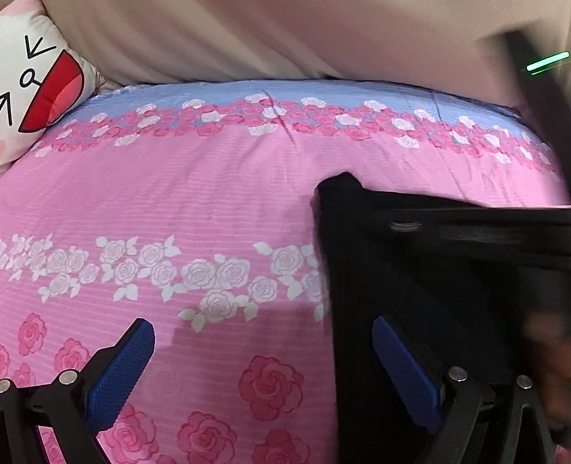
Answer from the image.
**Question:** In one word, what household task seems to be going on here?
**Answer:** Folding

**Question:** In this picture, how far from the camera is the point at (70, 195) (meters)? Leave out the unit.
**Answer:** 0.252

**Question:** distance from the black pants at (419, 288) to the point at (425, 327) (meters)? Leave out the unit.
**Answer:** 0.029

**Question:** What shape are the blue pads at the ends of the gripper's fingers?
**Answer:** Long with rounded ends

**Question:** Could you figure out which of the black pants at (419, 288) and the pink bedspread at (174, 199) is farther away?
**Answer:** pink bedspread

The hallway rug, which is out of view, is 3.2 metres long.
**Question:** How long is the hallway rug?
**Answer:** The hallway rug is 3.2 metres long.

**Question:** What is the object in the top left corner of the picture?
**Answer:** It looks like a white pillow or cushion with a red and black design on it.

